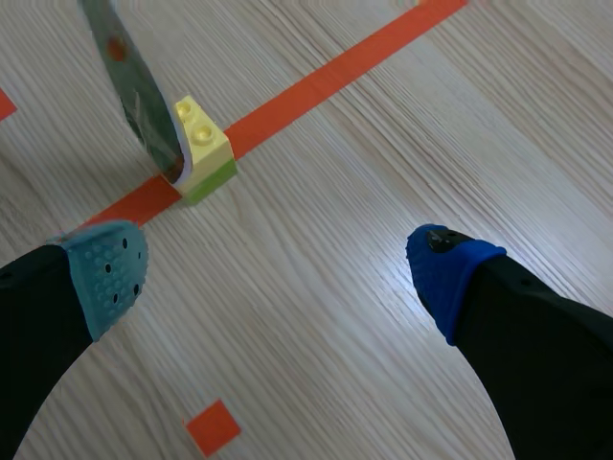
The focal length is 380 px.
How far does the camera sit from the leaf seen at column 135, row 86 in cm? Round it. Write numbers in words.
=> Thirteen centimetres.
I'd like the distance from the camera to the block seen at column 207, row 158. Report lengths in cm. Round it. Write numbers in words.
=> Eighteen centimetres.
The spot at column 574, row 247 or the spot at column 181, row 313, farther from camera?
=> The spot at column 574, row 247.
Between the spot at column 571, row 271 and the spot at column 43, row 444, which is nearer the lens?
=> The spot at column 43, row 444.
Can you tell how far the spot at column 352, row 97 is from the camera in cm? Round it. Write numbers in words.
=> Twenty-five centimetres.
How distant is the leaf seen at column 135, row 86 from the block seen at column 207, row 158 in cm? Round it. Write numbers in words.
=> Five centimetres.
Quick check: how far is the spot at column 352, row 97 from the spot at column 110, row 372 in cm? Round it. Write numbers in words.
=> Twenty-one centimetres.
